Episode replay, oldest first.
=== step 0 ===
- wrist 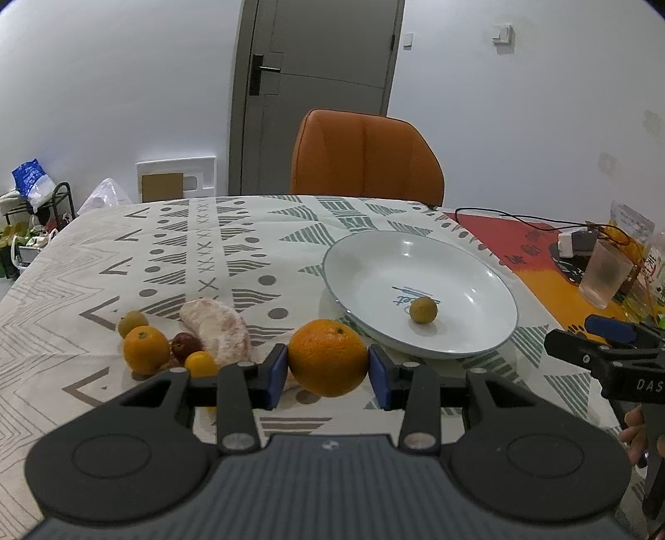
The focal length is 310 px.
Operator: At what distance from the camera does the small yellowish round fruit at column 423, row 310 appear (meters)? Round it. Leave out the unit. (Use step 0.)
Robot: 0.28
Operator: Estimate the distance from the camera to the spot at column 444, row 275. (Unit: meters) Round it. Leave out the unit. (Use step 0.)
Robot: 0.36
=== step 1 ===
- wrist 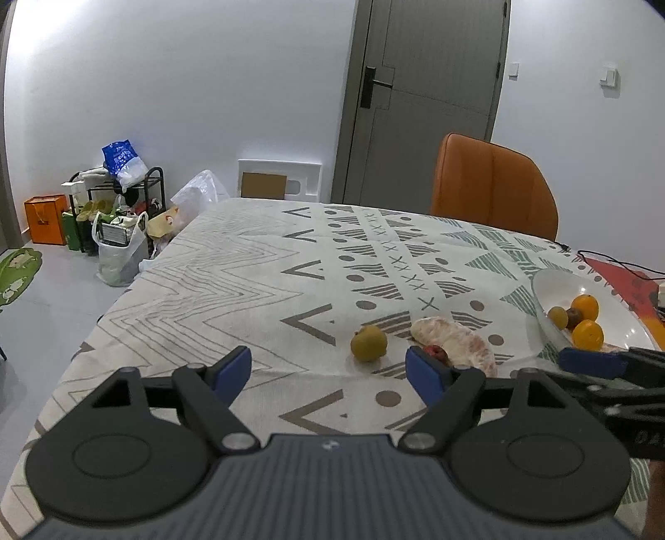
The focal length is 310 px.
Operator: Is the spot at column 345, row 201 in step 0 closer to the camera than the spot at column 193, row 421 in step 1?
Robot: nope
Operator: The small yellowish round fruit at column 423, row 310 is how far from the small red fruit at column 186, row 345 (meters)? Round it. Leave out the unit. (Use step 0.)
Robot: 0.21
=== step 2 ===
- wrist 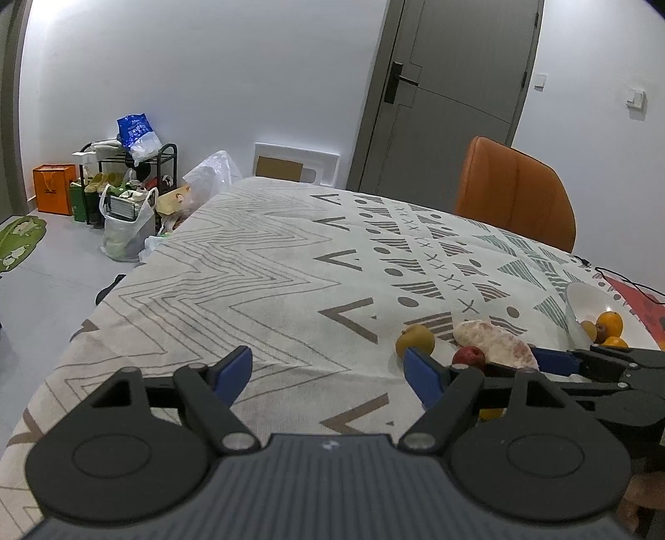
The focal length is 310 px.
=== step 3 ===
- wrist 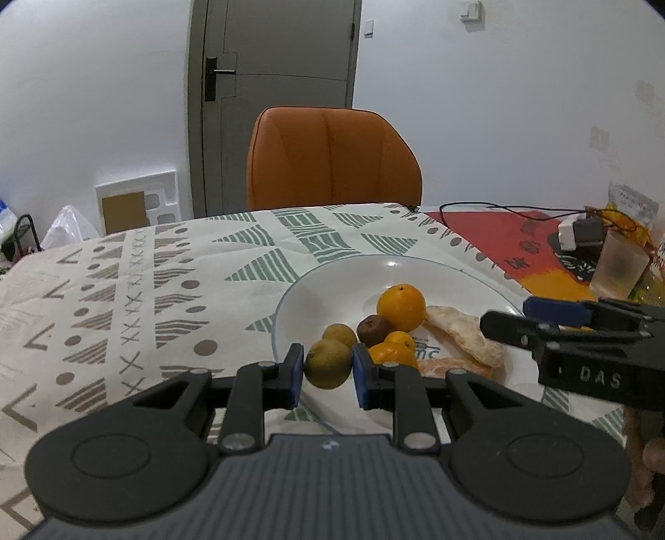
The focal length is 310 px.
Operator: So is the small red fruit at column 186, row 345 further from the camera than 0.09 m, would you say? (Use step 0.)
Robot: yep
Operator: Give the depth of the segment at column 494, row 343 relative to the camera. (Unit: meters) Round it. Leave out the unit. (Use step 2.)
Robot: 0.21
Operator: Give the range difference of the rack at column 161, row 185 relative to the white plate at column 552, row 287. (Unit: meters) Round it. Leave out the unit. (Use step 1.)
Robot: 1.24
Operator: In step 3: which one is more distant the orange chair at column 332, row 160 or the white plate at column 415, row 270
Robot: orange chair
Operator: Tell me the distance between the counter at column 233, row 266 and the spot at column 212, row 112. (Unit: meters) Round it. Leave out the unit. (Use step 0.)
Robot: 1.45
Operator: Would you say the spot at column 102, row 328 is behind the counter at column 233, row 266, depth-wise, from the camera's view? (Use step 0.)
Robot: nope
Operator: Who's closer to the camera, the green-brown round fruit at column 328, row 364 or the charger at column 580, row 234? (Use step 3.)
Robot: green-brown round fruit
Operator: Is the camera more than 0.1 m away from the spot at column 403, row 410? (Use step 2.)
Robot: yep
